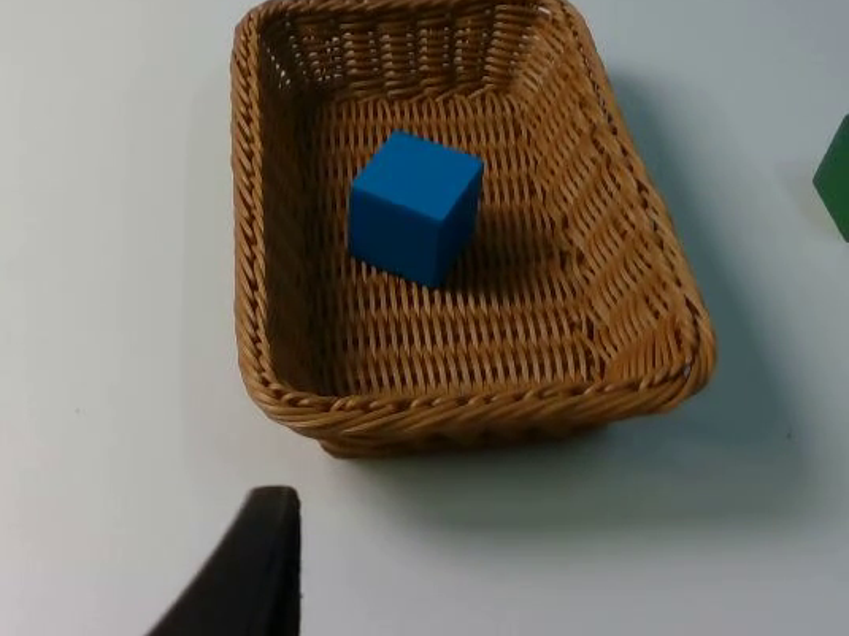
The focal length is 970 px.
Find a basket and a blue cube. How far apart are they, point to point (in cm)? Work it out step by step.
Basket: pixel (629, 256), depth ≈ 46.5 cm
Blue cube: pixel (416, 206), depth ≈ 46.6 cm
Gap in the image plane ≈ 10.4 cm
Depth gap = 46.6 − 46.5 = 0.1 cm
Distance = √(gap in the image plane² + depth gap²) = √(10.4² + 0.1²) = 10.4 cm
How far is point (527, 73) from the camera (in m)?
0.59
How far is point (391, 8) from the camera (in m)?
0.58
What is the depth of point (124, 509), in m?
0.43
